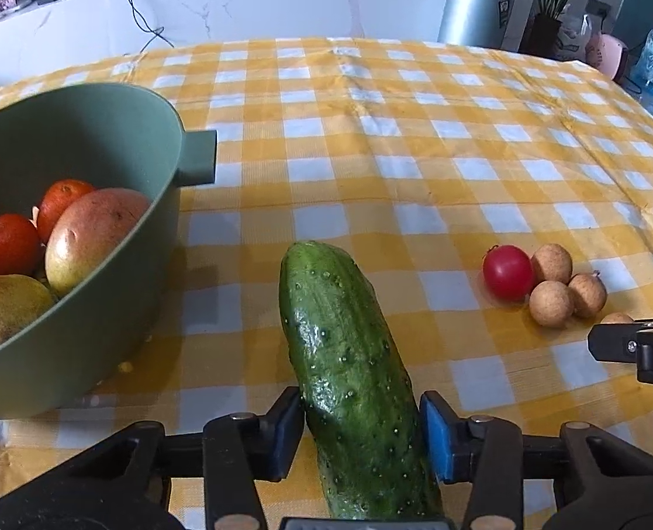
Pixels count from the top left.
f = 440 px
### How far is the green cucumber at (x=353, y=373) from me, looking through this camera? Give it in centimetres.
It's about 13.5 cm away.

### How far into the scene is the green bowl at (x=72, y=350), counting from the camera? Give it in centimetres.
The camera is 13.3 cm from the green bowl at (x=72, y=350).

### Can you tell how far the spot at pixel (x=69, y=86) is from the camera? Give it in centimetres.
Around 21.7 cm.

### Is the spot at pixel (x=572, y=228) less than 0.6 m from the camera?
yep

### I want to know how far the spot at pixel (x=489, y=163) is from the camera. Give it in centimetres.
It's 32.1 cm away.

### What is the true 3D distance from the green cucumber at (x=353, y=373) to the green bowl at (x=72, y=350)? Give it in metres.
I get 0.098 m.

